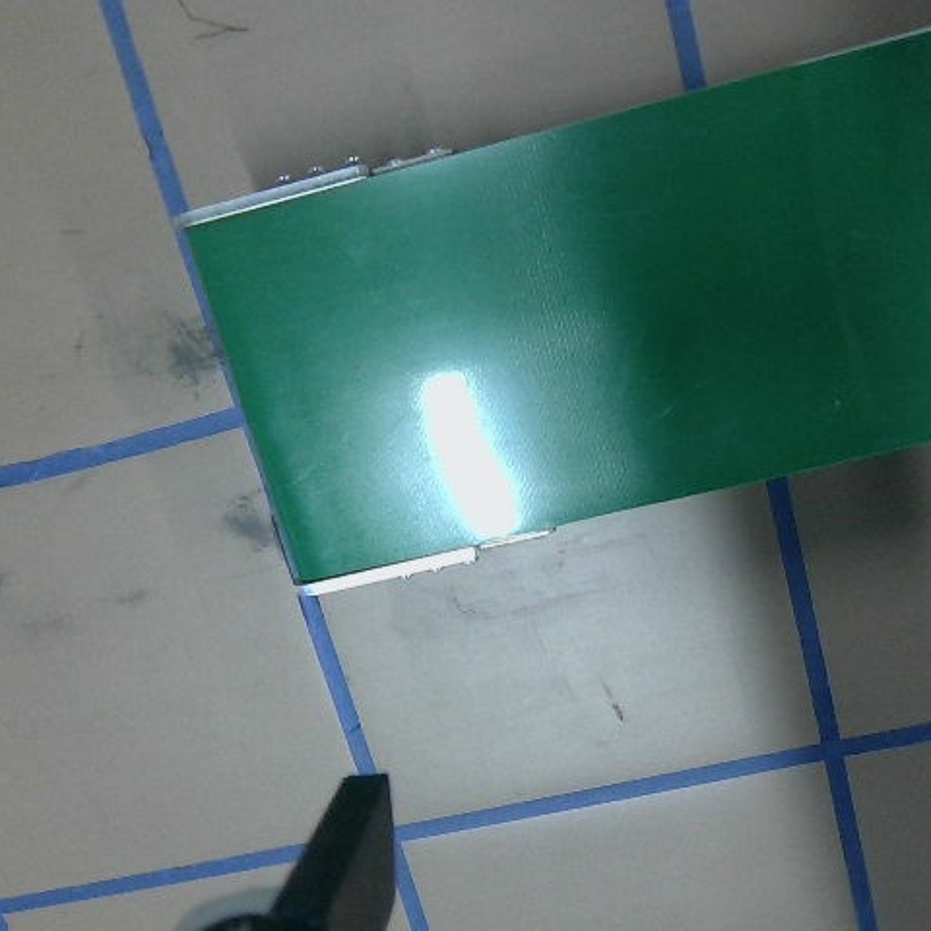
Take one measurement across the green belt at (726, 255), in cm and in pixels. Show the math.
Actual size ≈ 14.8 cm
Endpoints: (688, 95), (779, 472)
Size in the image = √((779 − 688)² + (472 − 95)²) = 388 px
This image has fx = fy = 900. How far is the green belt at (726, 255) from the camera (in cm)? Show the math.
Distance from the camera = focal length × actual size ÷ size in the image = 900 × 14.8 ÷ 388 = 34.3 cm
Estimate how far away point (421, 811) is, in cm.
48.1
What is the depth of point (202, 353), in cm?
43.1
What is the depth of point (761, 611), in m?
0.446
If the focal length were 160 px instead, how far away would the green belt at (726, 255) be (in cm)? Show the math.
Distance from the camera = focal length × actual size ÷ size in the image = 160 × 14.8 ÷ 388 = 6.1 cm
